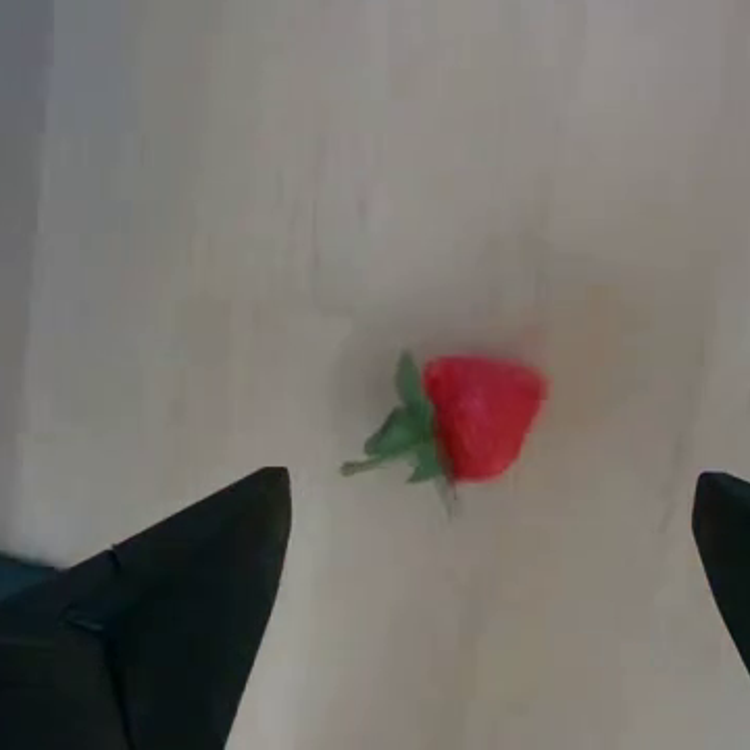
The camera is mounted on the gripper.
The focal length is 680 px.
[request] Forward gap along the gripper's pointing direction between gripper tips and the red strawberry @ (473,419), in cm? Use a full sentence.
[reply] To be level with the red strawberry @ (473,419), the gripper must still advance 5.6 centimeters.
